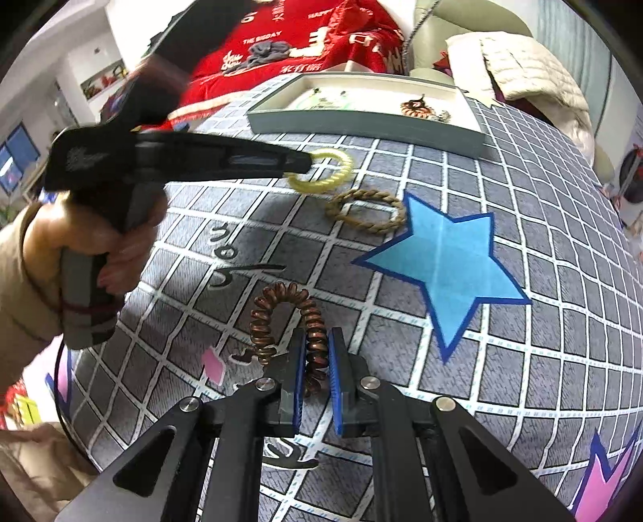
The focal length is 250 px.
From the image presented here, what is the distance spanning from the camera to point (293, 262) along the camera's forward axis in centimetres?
17.3

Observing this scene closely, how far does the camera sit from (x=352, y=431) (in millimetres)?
62

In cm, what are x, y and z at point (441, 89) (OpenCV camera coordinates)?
(22.0, -32.1, 29.6)

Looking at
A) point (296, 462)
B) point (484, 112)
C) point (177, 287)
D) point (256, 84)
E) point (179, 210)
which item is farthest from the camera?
point (256, 84)

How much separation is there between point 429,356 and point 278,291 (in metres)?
0.094

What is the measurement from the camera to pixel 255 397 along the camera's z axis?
6.7 centimetres

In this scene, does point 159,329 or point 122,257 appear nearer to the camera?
point 122,257

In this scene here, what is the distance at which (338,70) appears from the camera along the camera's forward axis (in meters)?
0.757

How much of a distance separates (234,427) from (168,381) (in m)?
0.119

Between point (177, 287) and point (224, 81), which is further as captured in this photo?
point (224, 81)

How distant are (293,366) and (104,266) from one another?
113 millimetres

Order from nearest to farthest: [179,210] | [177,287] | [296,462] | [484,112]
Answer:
1. [296,462]
2. [177,287]
3. [179,210]
4. [484,112]

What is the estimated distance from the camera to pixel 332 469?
0.329 ft

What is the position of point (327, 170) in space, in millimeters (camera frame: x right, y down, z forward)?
(12, -100, 224)

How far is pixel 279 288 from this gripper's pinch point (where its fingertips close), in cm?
3.5

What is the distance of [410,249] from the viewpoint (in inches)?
6.54

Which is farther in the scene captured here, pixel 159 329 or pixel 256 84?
pixel 256 84

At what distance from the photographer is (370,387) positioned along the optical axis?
0.072 metres

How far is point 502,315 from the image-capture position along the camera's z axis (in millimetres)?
130

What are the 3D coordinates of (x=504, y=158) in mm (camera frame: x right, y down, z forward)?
(235, -144, 214)

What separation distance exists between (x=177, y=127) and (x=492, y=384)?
0.805 meters

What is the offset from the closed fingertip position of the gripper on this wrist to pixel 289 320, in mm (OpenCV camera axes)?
(-17, -8, 21)

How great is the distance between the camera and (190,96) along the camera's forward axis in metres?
1.110

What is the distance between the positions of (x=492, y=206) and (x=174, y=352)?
28.9 cm

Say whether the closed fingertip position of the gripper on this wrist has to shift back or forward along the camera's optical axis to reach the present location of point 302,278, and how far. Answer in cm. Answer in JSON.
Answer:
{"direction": "forward", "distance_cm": 3.6}

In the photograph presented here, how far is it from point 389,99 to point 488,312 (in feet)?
1.167

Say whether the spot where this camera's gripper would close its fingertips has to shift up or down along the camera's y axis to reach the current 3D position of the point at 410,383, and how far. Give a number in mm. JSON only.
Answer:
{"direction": "down", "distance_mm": 24}
